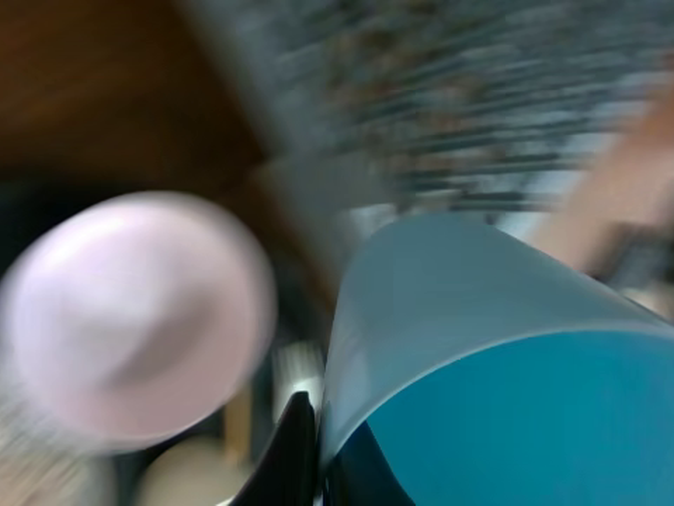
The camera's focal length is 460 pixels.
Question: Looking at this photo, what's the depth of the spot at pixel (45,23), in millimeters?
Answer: 223

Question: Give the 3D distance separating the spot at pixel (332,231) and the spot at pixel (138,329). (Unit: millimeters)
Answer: 126

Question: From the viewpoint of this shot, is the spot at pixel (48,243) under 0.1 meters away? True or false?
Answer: false

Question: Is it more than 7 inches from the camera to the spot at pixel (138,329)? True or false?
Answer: true

